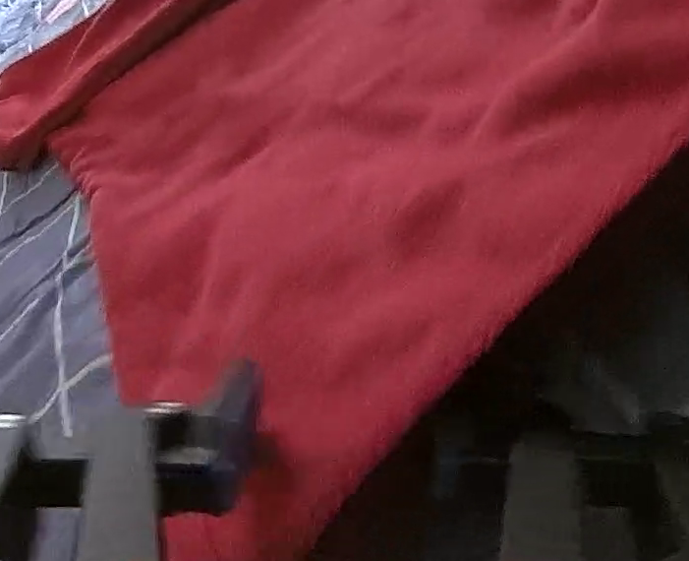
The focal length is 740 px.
1. how far away is the surface at (39, 196) from the camera in this shot
In m, please. Number only.
0.372
2. how far away is the surface at (630, 381) from the camera in this shot
In m, please. Number only.
0.149
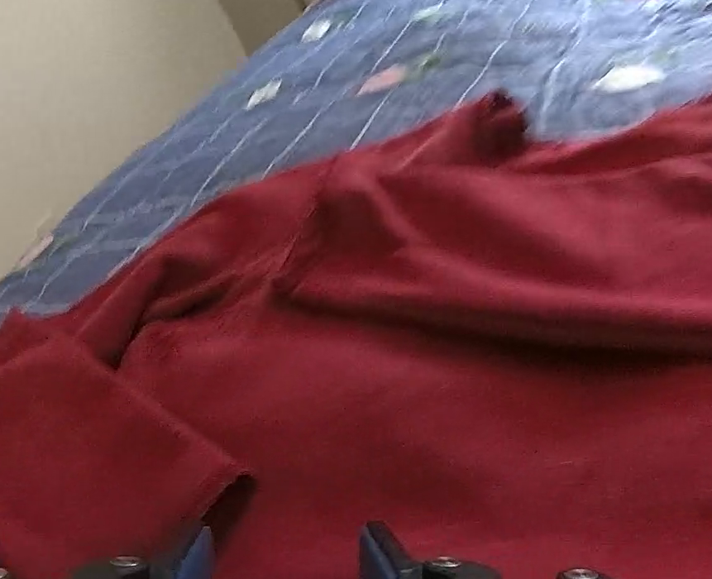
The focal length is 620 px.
3. how far away is the surface at (423, 131) from the camera in this shot
In m, please. Number only.
0.360
4. how far away is the surface at (119, 352) from the camera in this shot
In m, please. Number only.
0.291
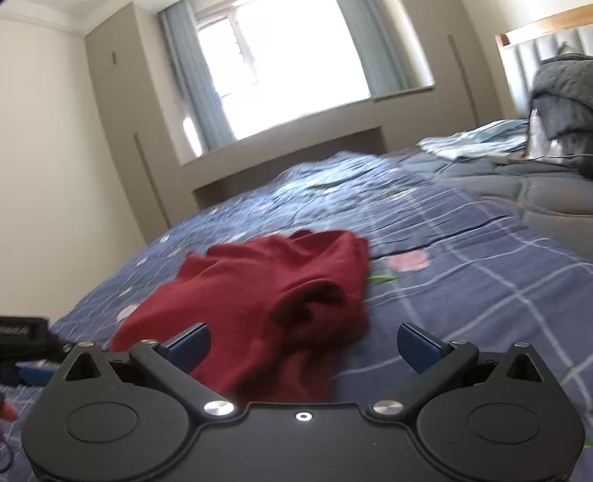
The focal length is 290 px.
5. how far away is the surface at (162, 144) from the camera in this shot
In m, please. Number only.
1.855
6. how far away is the surface at (424, 100) from the camera in this shot
In m, please. Number only.
1.683
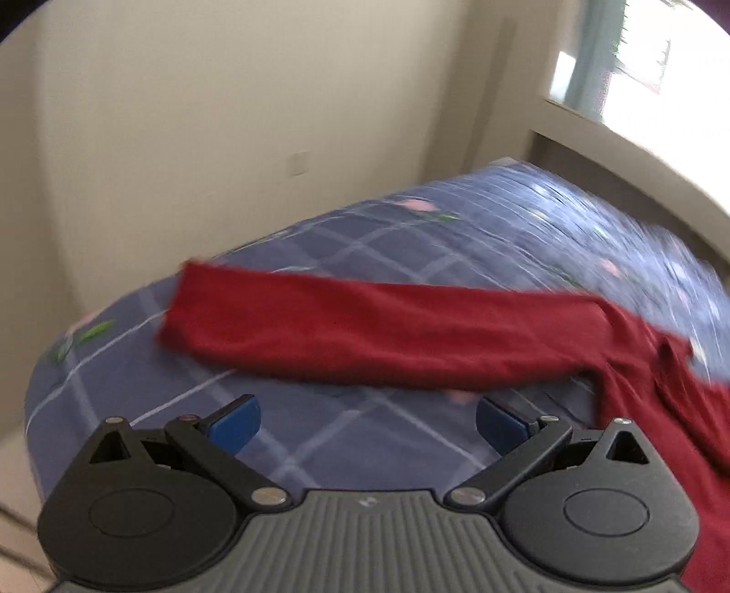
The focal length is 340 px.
7. how far away is the surface at (417, 360) from the camera in this shot
In m, please. Number only.
0.226
8. how far away is the surface at (178, 91) from the camera in this shot
In m, please. Number only.
0.648
